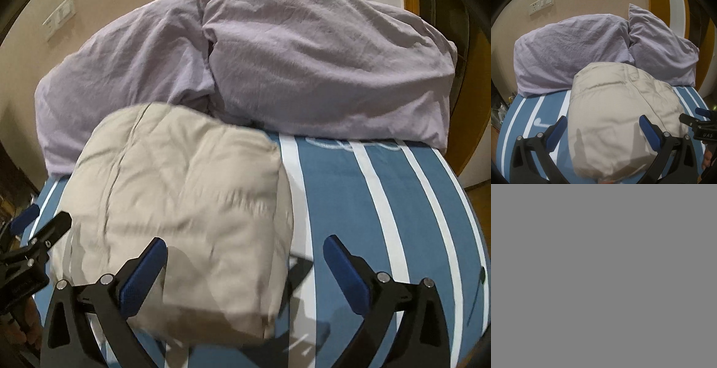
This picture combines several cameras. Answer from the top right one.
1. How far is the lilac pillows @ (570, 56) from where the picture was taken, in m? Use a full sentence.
As far as I can tell, the lilac pillows @ (570, 56) are 0.280 m from the camera.
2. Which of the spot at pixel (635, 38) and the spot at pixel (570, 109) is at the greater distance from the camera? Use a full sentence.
Of the spot at pixel (635, 38) and the spot at pixel (570, 109), the more distant from the viewpoint is the spot at pixel (635, 38).
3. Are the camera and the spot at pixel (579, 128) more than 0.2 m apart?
no
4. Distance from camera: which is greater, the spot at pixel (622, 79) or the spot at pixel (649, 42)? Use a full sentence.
Of the spot at pixel (622, 79) and the spot at pixel (649, 42), the one farther from the camera is the spot at pixel (649, 42).
